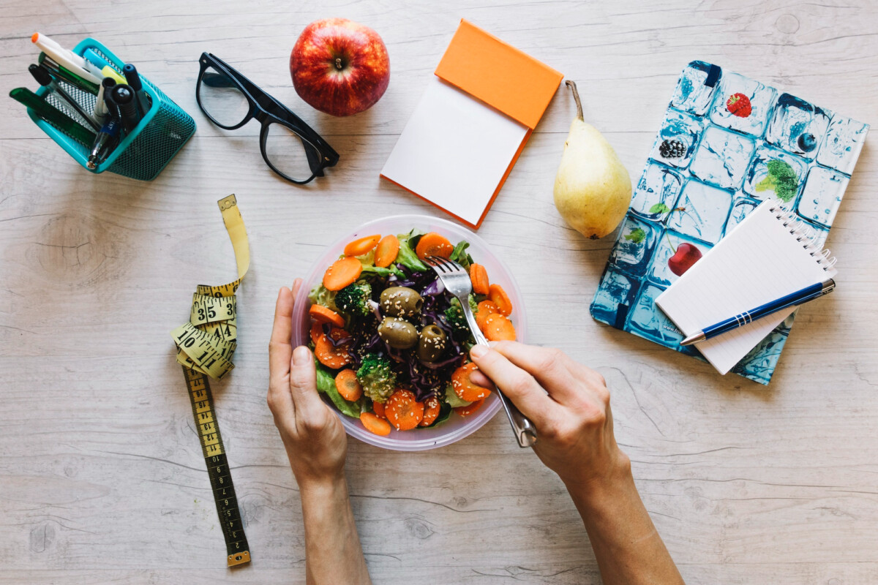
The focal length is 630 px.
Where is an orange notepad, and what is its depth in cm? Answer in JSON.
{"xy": [470, 123], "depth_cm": 50.6}
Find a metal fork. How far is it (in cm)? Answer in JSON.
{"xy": [462, 293], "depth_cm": 44.6}
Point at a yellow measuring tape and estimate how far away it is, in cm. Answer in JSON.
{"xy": [216, 363], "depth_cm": 49.4}
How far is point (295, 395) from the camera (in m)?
0.459
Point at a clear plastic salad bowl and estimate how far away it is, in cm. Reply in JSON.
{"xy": [494, 275], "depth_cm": 50.1}
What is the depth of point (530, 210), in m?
0.509
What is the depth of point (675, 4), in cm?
50.5
